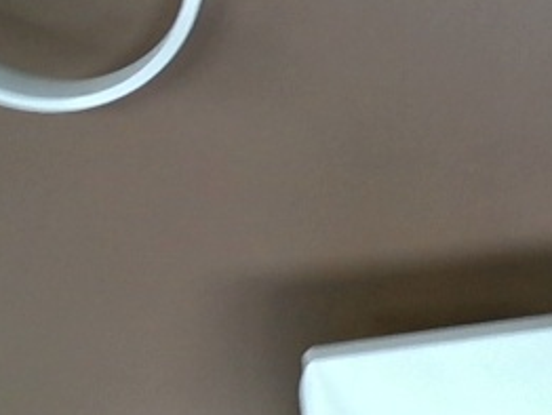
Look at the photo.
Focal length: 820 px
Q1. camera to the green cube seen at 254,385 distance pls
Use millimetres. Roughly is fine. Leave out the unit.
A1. Not found.

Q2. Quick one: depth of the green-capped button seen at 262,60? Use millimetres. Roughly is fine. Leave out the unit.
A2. Green-capped button not visible.

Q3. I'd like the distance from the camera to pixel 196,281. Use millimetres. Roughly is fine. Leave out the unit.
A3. 509

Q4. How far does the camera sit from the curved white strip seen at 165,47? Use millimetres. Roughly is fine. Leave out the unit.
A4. 420

